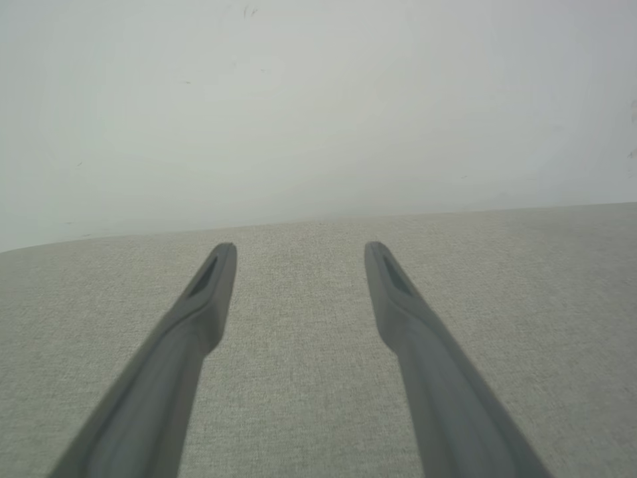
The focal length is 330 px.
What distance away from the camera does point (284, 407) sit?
201 millimetres

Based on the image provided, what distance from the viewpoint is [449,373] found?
0.206ft

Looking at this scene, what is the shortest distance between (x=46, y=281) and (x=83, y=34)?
0.374 m

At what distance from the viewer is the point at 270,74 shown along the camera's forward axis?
50.1cm

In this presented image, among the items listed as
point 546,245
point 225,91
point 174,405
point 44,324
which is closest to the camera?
point 174,405

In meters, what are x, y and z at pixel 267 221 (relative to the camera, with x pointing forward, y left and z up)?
(0.630, 0.099, 0.035)

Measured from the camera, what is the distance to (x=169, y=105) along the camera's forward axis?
1.677ft

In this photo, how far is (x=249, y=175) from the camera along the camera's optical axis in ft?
1.911

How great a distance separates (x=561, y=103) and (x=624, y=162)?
0.218m

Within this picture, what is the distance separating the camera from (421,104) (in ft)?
1.787

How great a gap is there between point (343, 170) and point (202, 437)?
0.486 metres

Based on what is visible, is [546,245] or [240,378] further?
[546,245]

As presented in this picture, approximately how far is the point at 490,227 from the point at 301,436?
32.7 cm

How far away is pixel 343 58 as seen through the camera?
1.637 feet

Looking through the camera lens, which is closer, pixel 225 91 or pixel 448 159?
pixel 225 91

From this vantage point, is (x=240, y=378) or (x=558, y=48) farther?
(x=558, y=48)

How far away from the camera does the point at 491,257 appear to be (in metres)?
0.334

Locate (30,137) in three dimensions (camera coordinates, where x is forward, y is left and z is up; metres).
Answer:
(0.515, 0.485, 0.171)

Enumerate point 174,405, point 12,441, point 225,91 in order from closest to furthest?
point 174,405
point 12,441
point 225,91

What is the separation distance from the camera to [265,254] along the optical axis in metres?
0.355

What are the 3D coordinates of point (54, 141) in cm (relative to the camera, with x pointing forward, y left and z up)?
(52.2, 44.7, 16.6)

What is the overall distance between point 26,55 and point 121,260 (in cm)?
39.0

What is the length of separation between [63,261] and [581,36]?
32.62 inches
